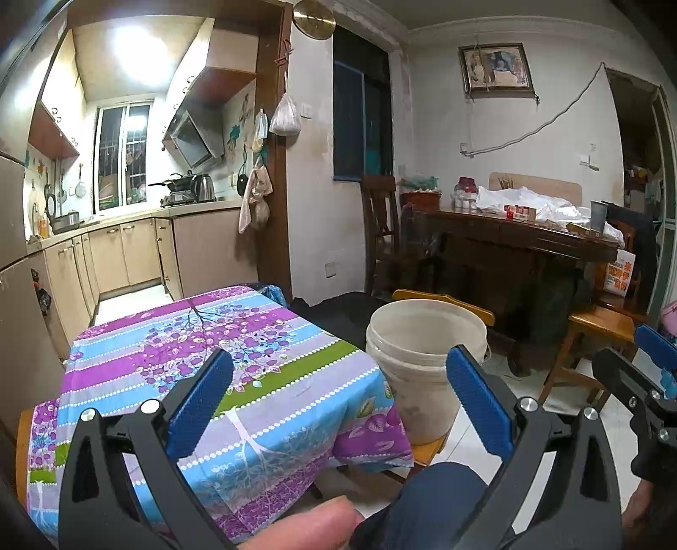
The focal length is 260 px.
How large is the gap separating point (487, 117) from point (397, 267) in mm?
1452

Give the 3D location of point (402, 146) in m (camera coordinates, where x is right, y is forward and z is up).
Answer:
(0.543, 2.026, 1.176)

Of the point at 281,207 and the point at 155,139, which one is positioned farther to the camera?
the point at 155,139

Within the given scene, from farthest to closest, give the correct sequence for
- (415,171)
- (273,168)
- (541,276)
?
(415,171), (273,168), (541,276)

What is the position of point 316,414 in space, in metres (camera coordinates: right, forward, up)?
(-0.033, 0.316, -0.181)

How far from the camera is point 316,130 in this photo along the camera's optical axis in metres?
1.327

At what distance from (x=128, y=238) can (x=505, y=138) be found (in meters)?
3.501

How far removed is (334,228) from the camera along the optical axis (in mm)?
1620

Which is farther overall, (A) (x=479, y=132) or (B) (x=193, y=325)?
(A) (x=479, y=132)

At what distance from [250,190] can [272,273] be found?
1.649ft

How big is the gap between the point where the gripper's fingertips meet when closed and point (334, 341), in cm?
36.8

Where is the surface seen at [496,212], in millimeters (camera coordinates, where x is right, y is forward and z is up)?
(713, 1011, 309)

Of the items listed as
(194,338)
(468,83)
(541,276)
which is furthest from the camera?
(468,83)

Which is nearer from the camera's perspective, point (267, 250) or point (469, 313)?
point (469, 313)

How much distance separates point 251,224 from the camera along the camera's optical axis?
1.320 meters

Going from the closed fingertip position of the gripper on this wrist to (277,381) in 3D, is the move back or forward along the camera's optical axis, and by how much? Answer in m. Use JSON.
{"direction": "forward", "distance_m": 0.239}

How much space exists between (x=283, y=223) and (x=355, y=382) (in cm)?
111.1

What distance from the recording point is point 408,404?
0.429 m

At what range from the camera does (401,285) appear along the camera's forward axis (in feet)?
6.787

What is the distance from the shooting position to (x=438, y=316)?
0.595 m

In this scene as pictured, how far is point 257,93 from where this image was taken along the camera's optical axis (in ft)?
3.950

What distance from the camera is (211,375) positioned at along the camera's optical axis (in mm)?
86

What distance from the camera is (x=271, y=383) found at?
363 millimetres

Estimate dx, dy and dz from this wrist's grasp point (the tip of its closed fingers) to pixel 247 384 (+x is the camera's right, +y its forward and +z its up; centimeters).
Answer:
(-14.3, 22.7, -12.6)

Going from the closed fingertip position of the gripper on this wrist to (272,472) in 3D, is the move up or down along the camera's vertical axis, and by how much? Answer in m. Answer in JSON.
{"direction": "down", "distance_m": 0.216}

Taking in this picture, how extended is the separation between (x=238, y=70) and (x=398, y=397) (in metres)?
1.803

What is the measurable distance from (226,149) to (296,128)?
884 mm
